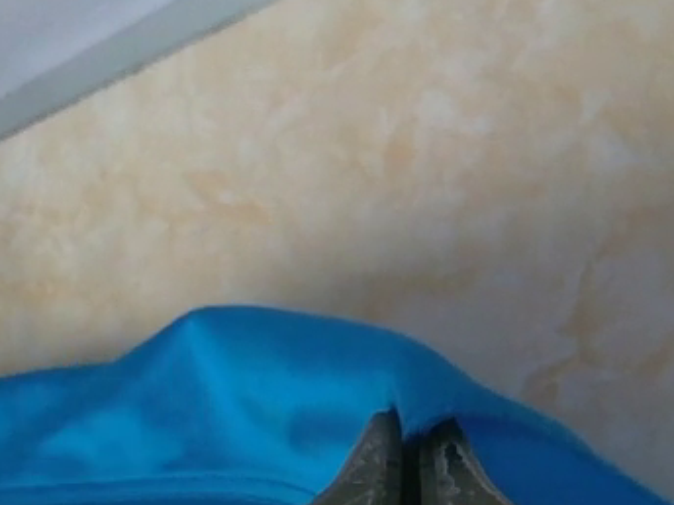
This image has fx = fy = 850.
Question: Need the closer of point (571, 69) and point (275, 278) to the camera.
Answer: point (571, 69)

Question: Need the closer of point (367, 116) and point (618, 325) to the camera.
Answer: point (618, 325)

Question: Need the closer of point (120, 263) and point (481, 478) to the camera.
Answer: point (481, 478)

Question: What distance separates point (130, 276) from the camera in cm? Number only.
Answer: 40.4

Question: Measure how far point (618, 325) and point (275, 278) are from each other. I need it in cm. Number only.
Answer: 14.5

